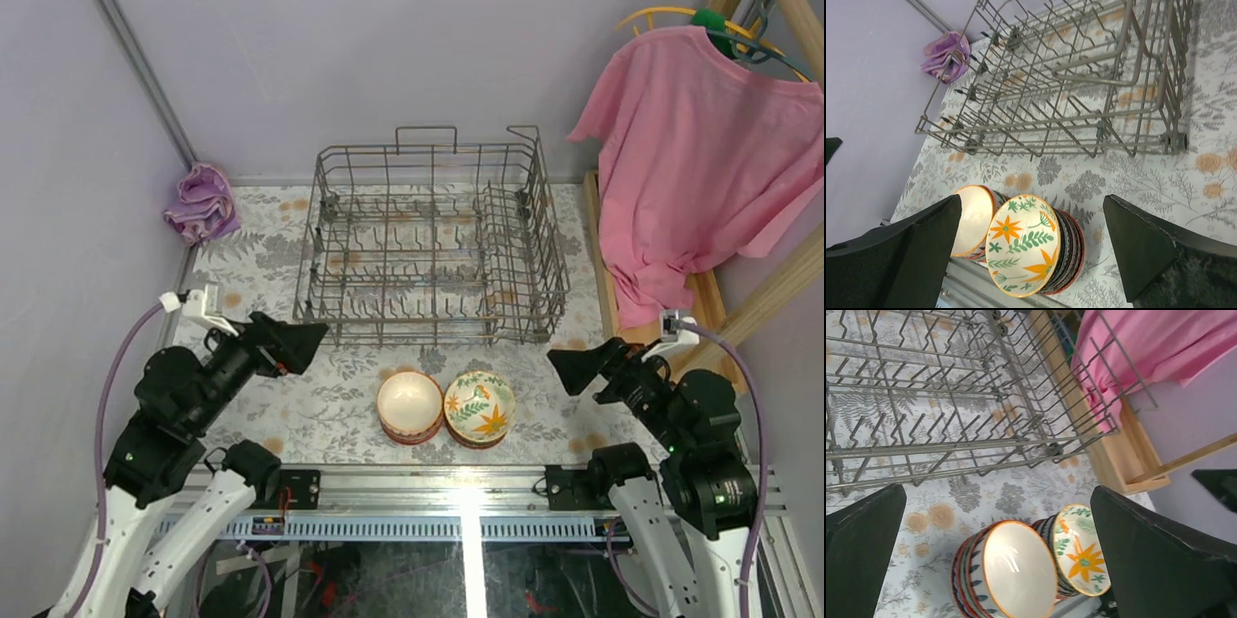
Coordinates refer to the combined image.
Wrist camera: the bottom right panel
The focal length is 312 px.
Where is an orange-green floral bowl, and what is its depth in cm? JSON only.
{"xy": [1086, 557], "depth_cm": 47.0}
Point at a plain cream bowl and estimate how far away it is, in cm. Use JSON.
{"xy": [1014, 570], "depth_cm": 36.8}
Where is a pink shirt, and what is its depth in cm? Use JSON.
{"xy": [1170, 313], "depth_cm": 72.5}
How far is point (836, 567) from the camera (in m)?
0.088
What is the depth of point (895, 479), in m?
0.438
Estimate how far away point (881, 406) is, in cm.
49.1
